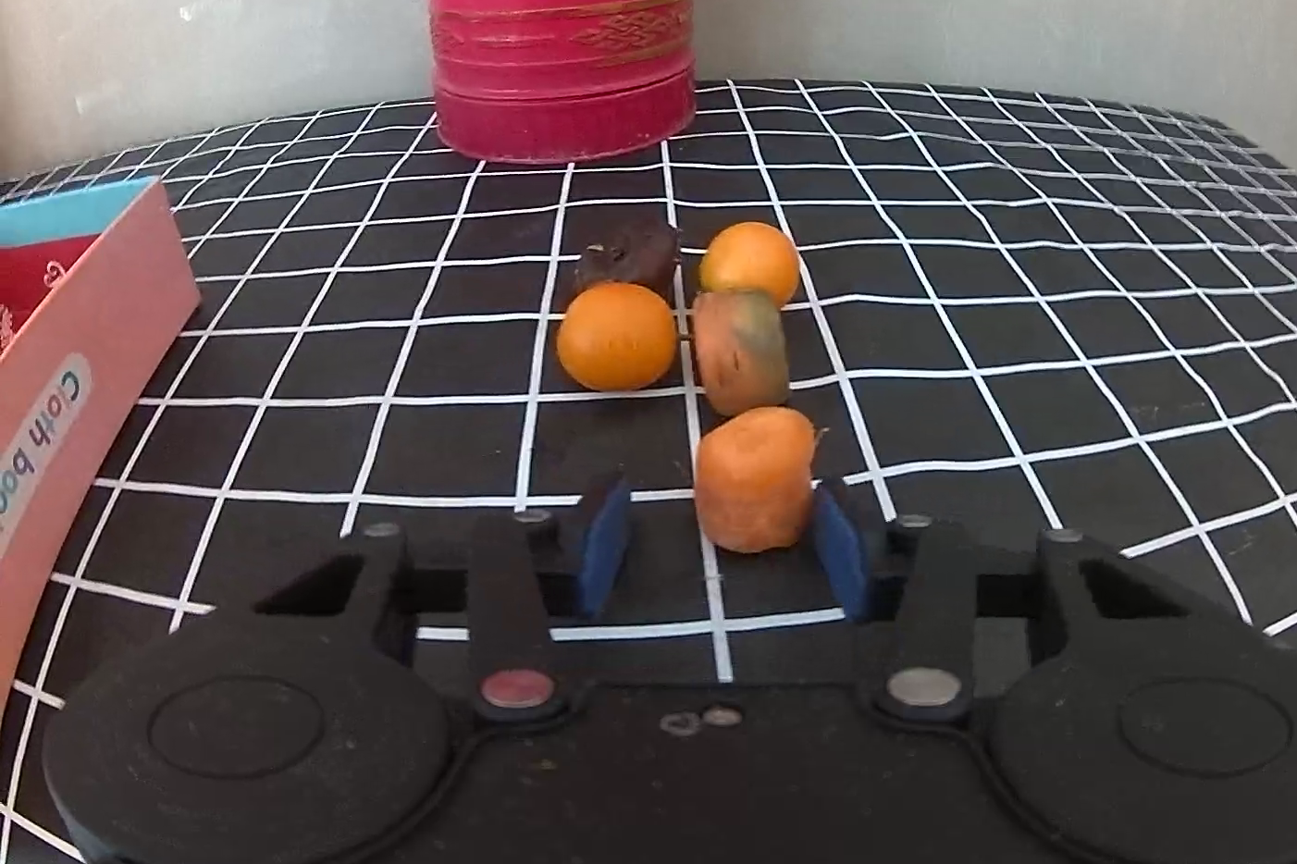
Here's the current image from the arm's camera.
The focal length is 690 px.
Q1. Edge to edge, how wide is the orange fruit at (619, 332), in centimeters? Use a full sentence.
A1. The estimated width of the orange fruit at (619, 332) is 3 centimeters.

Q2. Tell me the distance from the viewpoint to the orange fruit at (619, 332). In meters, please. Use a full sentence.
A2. The distance between the lens and the orange fruit at (619, 332) is 0.18 meters.

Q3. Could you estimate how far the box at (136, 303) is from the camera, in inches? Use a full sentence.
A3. The distance from the camera to the box at (136, 303) is 7 inches.

